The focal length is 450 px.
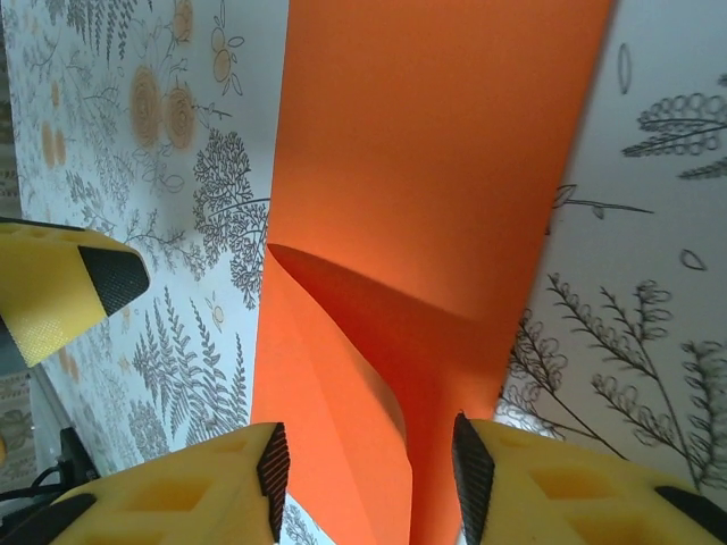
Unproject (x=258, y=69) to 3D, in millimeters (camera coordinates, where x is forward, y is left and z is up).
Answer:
(154, 38, 71)

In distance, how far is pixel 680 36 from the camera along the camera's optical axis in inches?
2.87

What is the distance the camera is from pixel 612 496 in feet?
0.202

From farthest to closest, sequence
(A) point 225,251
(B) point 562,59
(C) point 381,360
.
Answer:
1. (A) point 225,251
2. (C) point 381,360
3. (B) point 562,59

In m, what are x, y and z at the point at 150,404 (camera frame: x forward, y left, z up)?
(0.276, 0.136, -0.083)

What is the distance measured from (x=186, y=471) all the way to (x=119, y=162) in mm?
243

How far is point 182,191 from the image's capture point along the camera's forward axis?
8.12 inches

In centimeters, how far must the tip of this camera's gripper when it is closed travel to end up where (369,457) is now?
4.9

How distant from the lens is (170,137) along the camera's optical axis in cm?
20.8

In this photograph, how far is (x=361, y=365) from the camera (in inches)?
5.27

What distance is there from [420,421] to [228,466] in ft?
0.208

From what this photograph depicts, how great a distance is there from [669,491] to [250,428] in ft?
0.226

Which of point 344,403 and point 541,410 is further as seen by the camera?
point 344,403

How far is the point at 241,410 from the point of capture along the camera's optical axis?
0.639ft

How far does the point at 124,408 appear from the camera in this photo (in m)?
0.316

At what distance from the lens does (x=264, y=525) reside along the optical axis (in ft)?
0.242

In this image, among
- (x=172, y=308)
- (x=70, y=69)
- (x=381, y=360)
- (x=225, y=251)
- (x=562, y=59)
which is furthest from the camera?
(x=70, y=69)

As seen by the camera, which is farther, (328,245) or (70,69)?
(70,69)

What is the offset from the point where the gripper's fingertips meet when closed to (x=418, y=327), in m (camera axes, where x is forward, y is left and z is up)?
(0.025, -0.013, 0.021)

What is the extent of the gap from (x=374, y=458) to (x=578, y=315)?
0.078m

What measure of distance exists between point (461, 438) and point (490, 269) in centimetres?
3.8

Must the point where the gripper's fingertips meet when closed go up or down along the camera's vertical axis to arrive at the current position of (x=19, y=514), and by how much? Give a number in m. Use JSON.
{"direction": "down", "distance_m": 0.171}

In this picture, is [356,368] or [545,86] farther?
[356,368]

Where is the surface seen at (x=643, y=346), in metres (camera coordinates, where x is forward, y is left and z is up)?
(0.083, -0.052, -0.014)

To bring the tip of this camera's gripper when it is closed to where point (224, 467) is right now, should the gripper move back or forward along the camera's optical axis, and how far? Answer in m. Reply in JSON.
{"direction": "back", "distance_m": 0.023}

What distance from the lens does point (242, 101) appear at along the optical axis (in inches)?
6.43

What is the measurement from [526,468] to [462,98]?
0.256 ft
